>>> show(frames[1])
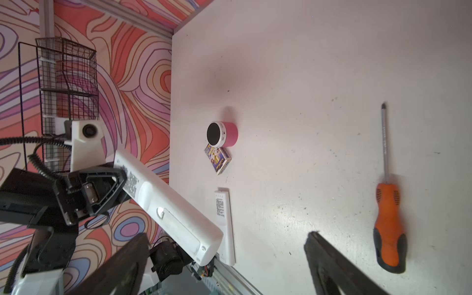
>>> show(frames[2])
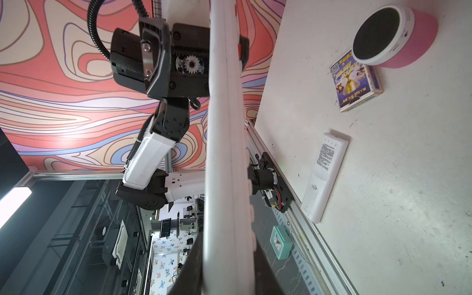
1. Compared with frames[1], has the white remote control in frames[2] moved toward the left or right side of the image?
Right.
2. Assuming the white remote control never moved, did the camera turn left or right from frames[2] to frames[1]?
Right.
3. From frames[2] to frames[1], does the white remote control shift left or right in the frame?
Left.
